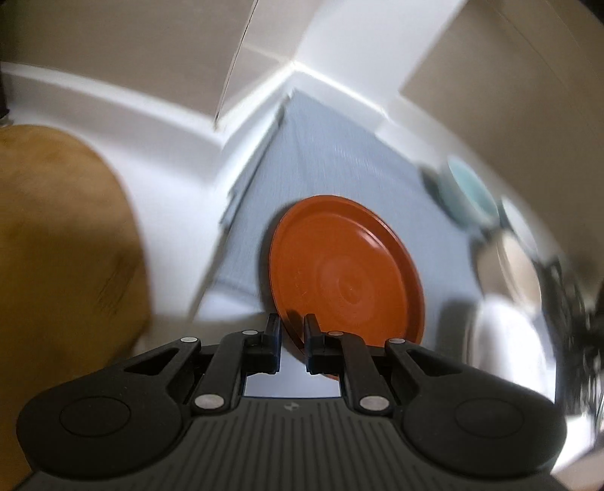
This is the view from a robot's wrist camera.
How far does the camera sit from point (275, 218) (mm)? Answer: about 211mm
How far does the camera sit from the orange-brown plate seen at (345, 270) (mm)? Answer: about 207mm
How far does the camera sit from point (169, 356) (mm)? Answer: about 83mm
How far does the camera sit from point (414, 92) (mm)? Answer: about 420mm
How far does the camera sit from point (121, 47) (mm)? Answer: about 128mm
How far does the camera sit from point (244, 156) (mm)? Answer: about 243mm
